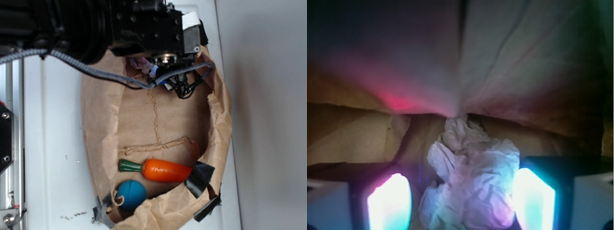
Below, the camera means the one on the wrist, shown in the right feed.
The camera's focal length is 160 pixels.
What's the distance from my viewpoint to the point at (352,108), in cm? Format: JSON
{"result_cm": 8.2}
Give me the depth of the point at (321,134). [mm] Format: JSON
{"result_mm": 78}
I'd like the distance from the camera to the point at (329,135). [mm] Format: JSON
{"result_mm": 79}
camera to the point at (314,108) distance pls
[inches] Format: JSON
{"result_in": 3.1}
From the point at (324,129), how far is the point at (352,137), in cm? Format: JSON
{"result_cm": 1.5}
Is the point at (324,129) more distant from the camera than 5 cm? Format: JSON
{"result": true}
